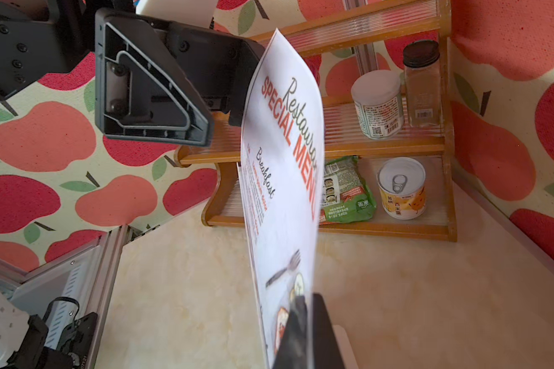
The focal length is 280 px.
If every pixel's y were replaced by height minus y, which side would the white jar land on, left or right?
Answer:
right
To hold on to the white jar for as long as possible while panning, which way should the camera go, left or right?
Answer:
right
